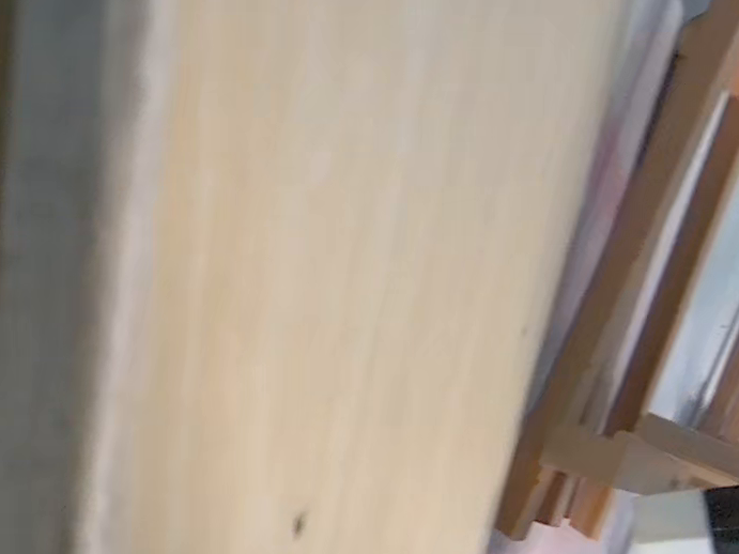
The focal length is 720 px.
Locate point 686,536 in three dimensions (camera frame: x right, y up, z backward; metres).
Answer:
(0.102, -0.084, -0.279)

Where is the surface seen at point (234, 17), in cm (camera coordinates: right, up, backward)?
(-0.9, 1.6, -5.2)

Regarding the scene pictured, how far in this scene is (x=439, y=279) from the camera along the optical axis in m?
0.10

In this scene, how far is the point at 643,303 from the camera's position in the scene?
486 mm

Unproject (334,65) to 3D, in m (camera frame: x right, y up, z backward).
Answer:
(-0.003, 0.015, -0.062)

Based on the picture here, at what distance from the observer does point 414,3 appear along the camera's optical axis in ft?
0.25

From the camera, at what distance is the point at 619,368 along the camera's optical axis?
0.48 m

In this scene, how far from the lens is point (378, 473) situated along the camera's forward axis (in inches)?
3.53

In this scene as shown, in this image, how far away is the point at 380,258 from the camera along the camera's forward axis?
7.7 centimetres

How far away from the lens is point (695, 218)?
492 millimetres

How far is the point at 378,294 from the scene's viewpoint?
0.256ft

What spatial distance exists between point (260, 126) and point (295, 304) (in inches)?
0.54

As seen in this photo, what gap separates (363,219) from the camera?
72 mm
